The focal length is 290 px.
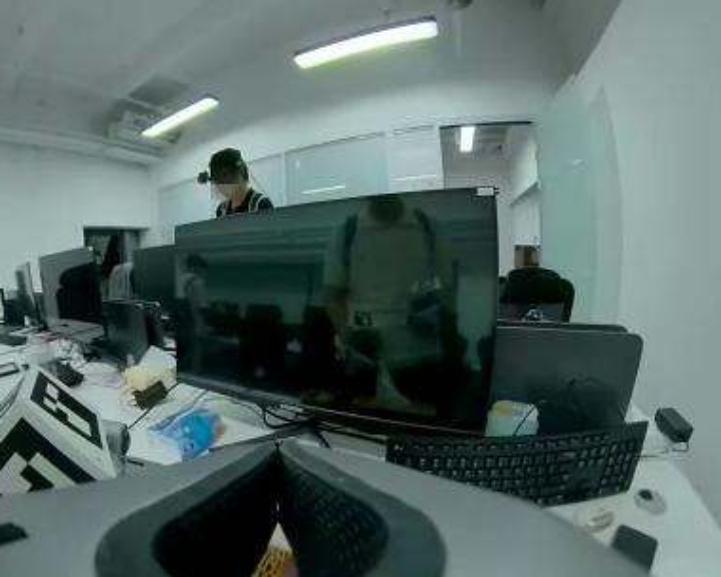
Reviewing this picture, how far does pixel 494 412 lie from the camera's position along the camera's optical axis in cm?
43.4

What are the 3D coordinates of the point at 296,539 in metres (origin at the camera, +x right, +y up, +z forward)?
(-0.017, -0.089, 0.080)

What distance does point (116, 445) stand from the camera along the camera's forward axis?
129 millimetres

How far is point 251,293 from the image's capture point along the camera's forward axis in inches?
19.43

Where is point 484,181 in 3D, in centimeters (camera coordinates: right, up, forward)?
(131.4, 109.2, 291.6)

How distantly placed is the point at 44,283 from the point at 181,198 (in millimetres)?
3320

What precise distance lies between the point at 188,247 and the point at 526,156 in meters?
3.24

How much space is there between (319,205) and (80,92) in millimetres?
4312

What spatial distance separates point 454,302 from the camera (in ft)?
1.36

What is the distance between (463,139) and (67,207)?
16.355 feet

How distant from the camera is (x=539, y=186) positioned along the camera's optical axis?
8.410 ft

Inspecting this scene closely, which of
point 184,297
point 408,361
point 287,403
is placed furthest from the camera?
point 184,297

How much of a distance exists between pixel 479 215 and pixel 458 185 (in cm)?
286.3

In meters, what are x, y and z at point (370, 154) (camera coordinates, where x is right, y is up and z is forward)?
(0.151, 1.400, 2.924)

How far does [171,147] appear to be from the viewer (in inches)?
136.91

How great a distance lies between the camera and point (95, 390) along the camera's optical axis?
60.6cm

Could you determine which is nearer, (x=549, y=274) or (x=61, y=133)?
(x=549, y=274)

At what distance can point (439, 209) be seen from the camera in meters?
0.42

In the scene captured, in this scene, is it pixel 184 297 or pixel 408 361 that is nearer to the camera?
pixel 408 361

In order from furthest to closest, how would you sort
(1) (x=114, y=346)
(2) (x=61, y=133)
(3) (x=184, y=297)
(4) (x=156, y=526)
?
(2) (x=61, y=133)
(1) (x=114, y=346)
(3) (x=184, y=297)
(4) (x=156, y=526)

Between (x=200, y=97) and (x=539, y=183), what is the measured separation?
11.296 ft

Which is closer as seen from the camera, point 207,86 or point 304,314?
point 304,314

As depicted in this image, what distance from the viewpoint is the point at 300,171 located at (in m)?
3.11
